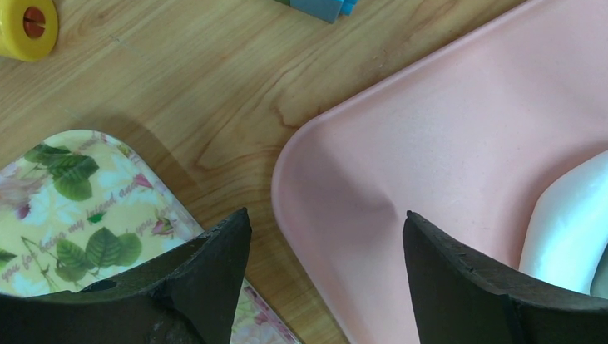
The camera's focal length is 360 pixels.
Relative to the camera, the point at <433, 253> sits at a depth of 4 inches.
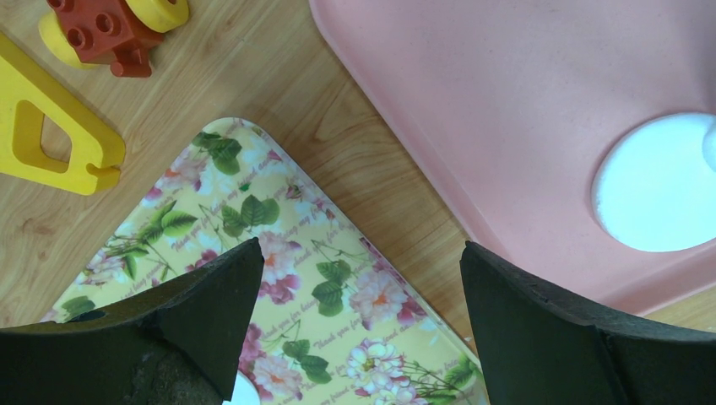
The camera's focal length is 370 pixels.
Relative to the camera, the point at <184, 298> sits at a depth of 3 inches.
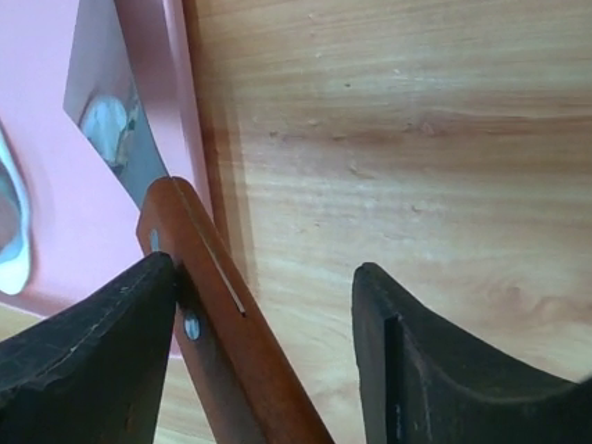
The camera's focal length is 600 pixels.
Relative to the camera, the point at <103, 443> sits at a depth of 4 inches.
